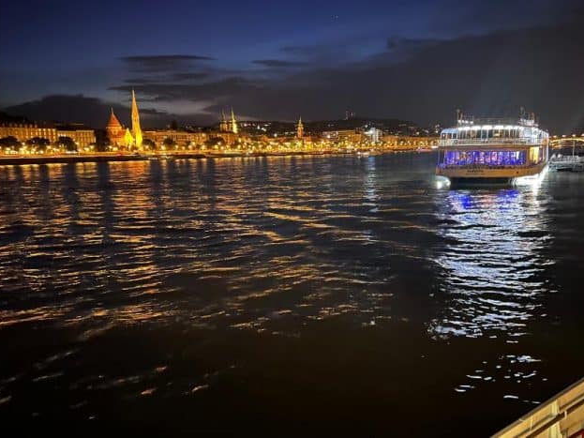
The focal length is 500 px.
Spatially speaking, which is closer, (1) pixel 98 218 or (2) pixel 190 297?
(2) pixel 190 297

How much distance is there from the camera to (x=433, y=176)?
66.1 m

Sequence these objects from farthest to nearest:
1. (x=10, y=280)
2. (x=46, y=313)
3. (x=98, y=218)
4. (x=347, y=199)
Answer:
(x=347, y=199) > (x=98, y=218) > (x=10, y=280) > (x=46, y=313)

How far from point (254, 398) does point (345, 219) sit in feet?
70.1

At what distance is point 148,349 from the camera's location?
425 inches

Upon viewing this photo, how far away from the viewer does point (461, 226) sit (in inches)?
1002

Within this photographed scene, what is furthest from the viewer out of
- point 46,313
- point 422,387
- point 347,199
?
point 347,199

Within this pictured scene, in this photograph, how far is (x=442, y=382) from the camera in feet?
29.4

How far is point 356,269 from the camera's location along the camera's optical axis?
17.1 m

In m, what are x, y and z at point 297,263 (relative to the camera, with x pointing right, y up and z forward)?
(0.21, -1.62, 18.27)

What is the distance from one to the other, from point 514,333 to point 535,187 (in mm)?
39571

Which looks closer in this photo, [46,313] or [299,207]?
[46,313]

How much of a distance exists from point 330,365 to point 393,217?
2088 centimetres

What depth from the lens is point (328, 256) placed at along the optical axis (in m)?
19.2

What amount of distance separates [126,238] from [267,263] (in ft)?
30.9

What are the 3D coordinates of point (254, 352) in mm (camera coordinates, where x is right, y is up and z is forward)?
(-785, -2795, 10481)

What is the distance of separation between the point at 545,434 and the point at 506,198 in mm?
36062

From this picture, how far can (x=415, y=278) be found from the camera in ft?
52.0

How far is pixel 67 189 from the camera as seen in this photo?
55.9 metres

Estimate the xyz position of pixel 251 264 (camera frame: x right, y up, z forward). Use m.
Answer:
(-1.47, -1.65, 18.27)

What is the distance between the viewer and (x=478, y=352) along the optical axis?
1009 centimetres

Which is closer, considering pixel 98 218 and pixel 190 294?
pixel 190 294

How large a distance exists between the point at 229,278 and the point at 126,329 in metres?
4.80
